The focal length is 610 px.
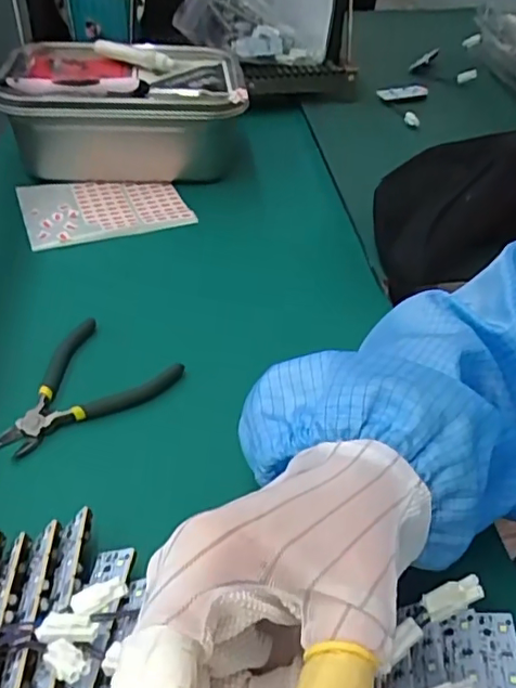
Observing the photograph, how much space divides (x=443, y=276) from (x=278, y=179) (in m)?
0.224

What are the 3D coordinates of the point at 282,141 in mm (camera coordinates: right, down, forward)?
(29, -237, 719)

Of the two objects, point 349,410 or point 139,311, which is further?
point 139,311

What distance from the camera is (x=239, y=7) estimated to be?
791 millimetres

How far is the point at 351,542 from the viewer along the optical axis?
177mm

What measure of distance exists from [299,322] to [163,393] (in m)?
0.235

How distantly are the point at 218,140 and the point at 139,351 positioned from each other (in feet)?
0.739

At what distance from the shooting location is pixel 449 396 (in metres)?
0.252

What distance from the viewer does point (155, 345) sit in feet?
2.000

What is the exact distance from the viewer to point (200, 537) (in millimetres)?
170

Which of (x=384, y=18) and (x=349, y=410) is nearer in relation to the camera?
(x=349, y=410)

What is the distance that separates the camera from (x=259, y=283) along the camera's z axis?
2.023ft

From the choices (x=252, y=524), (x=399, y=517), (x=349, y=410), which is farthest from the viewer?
(x=349, y=410)

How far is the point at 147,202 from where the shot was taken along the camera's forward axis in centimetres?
62.0

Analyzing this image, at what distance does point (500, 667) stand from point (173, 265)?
1.430 feet

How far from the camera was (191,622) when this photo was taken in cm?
15.1

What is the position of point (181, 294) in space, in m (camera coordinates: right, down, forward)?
(-0.076, -0.049, 0.606)

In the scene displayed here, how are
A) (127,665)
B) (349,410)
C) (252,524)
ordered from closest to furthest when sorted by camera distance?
1. (127,665)
2. (252,524)
3. (349,410)

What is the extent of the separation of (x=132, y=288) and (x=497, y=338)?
14.06 inches

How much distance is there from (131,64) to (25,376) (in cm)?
34.8

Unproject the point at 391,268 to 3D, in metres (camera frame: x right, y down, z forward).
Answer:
(0.110, -0.062, 0.499)

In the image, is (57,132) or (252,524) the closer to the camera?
(252,524)

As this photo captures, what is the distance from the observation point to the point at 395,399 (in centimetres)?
23.9
